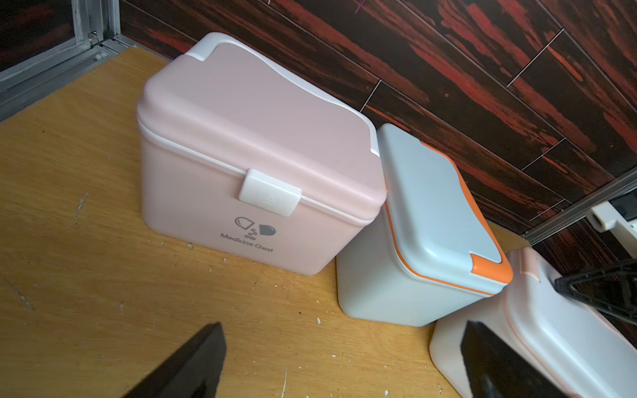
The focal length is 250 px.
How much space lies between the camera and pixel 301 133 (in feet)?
0.76

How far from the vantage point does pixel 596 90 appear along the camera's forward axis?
0.45 meters

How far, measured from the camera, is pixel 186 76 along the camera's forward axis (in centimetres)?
20.1

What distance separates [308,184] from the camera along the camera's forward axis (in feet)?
0.70

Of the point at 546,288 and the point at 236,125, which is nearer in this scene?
the point at 236,125

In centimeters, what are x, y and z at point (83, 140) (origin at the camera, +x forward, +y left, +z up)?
(30.8, 26.6, 6.3)

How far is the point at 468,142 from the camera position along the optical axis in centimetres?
54.6

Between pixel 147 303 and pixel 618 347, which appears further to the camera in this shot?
pixel 618 347

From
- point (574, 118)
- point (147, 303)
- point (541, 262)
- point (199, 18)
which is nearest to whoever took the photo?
point (147, 303)

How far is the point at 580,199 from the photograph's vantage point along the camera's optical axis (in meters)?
0.68

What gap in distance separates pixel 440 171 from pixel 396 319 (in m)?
0.19

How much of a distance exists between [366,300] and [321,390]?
9.4 cm

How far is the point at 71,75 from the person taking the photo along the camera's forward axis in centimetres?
37.3

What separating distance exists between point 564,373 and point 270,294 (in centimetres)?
32.1

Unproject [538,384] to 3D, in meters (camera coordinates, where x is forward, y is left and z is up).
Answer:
(0.055, -0.052, -0.041)

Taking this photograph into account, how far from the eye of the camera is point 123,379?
20.6 cm

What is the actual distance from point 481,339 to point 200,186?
218 mm

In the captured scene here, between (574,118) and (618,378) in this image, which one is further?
(574,118)

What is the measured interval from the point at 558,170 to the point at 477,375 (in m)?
0.80

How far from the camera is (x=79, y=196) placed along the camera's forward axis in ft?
0.89

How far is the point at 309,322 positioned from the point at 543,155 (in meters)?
0.67

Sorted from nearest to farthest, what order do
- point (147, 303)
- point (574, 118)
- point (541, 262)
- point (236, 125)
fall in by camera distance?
point (236, 125) < point (147, 303) < point (541, 262) < point (574, 118)

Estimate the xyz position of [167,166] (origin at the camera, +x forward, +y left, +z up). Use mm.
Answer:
(210, 120, 25)
